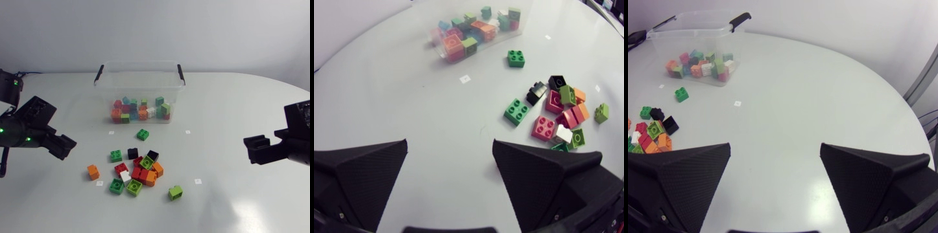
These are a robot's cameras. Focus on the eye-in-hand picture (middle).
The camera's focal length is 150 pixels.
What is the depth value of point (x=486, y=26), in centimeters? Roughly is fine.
25 centimeters from the camera.

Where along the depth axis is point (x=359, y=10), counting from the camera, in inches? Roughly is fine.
Depth: 13 inches.

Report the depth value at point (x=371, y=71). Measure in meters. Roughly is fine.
Point (x=371, y=71) sits about 0.31 meters away.

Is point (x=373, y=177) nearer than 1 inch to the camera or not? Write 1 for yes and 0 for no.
0

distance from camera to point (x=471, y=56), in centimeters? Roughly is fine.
The depth is 30 centimeters.

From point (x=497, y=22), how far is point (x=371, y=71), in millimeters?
Around 329 millimeters.

